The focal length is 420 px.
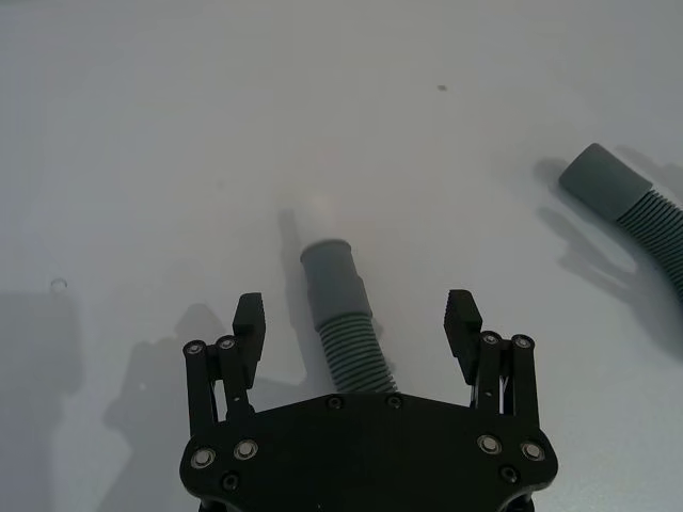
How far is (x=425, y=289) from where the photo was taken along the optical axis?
8.20 inches

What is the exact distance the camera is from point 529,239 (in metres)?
0.224

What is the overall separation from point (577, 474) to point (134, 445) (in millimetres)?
190

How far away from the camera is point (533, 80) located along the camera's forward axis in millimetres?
268

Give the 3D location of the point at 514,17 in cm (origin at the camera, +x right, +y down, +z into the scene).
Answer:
(12.3, -16.9, 29.2)

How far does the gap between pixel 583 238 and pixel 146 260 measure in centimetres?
22.9

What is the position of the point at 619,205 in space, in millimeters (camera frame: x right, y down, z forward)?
(142, -27, 212)

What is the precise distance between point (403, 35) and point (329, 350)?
8.41 inches

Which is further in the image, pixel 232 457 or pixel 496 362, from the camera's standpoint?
pixel 496 362

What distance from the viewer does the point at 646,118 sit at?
262 mm

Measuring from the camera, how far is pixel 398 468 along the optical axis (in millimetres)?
95

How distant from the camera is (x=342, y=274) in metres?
0.194

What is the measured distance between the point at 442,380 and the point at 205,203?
0.145 meters

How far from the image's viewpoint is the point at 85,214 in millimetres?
206

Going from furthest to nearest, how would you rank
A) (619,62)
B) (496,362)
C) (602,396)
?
(619,62)
(602,396)
(496,362)

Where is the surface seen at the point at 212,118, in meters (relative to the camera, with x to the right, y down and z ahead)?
(-0.070, -0.077, 0.231)

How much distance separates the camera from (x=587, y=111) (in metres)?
0.259

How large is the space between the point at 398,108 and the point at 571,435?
0.194 meters

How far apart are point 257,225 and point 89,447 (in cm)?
12.1

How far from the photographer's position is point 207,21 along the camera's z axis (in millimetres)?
256

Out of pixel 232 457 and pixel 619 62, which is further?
pixel 619 62

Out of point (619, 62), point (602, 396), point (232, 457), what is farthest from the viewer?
point (619, 62)

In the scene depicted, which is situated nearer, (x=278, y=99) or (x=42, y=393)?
(x=42, y=393)
